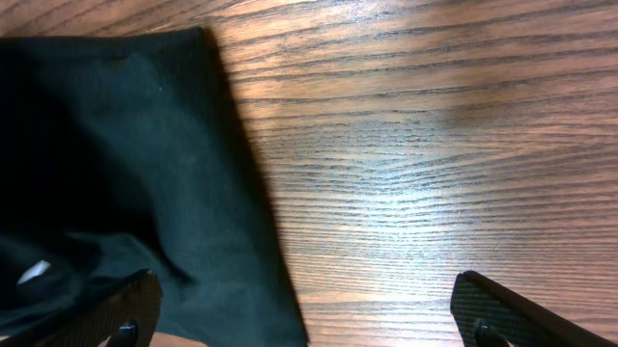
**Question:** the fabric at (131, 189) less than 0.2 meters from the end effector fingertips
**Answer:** Yes

